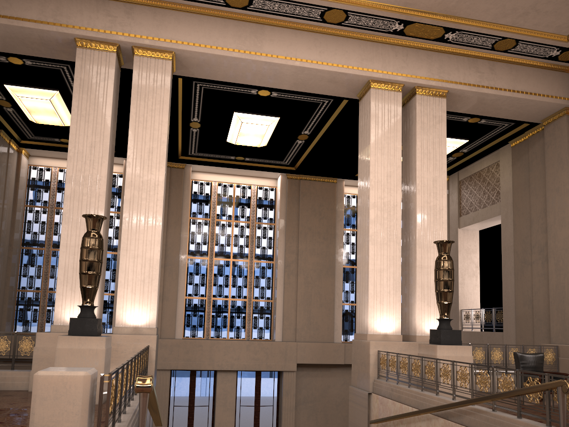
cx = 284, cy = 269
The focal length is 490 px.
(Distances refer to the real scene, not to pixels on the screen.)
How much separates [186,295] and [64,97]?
6.99 meters

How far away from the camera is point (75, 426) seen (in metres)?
3.53

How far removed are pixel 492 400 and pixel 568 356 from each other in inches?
246

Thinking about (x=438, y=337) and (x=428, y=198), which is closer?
(x=438, y=337)

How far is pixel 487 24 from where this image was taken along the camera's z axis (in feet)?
32.0

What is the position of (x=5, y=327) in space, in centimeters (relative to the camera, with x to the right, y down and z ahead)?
(-819, 170, 1439)

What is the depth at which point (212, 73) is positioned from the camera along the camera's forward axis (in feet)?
33.3

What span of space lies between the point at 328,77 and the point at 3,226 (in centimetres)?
1021

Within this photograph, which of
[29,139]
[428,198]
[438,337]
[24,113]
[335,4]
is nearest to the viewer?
[438,337]

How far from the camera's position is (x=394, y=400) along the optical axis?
27.2ft

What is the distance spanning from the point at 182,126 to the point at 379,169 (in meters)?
6.04

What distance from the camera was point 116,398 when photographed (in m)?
4.16

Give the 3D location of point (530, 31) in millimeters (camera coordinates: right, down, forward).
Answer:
(5007, -4839, 9946)

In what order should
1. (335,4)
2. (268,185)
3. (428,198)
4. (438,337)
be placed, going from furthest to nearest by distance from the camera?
(268,185)
(428,198)
(335,4)
(438,337)

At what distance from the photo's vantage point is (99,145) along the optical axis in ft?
29.4

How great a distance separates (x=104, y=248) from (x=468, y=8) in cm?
824

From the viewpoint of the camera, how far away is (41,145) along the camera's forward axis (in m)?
14.9

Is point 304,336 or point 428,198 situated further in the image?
point 304,336

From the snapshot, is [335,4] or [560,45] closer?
[335,4]

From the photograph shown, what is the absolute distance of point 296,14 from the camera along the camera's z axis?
955 centimetres

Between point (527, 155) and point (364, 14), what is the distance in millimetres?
6024

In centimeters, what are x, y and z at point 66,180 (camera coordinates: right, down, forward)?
(-389, -160, 876)

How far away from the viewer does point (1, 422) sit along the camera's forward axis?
18.3 ft
